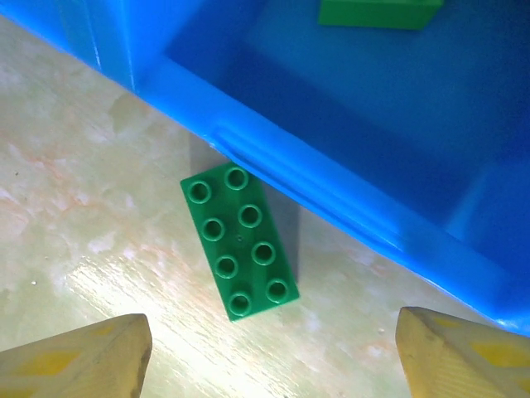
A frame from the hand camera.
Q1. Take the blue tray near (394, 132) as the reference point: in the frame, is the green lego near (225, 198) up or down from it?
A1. down

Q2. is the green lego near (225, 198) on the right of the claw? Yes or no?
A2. No

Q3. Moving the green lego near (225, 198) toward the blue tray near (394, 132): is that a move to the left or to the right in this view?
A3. right

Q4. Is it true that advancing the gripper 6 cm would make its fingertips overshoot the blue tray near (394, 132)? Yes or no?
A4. No

